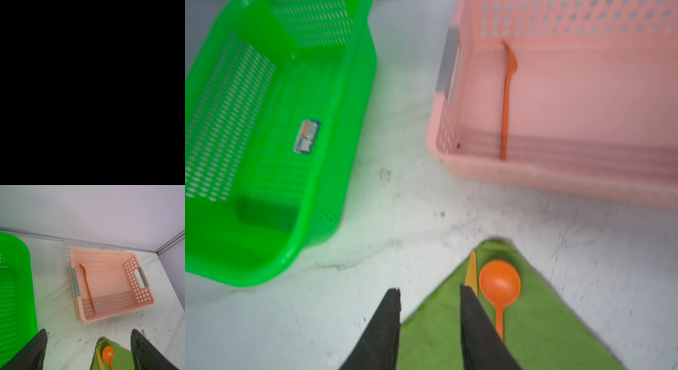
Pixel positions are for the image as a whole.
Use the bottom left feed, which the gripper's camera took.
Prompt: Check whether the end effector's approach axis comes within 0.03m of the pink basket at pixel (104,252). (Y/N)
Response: N

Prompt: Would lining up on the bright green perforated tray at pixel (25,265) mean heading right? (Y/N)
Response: N

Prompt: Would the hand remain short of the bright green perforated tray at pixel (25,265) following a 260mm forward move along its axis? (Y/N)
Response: N

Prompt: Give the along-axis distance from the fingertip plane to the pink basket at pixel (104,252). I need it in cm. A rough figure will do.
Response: The pink basket at pixel (104,252) is 32cm ahead.

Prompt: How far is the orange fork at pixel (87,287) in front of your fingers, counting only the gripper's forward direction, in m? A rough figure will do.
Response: 0.26m along the approach axis.

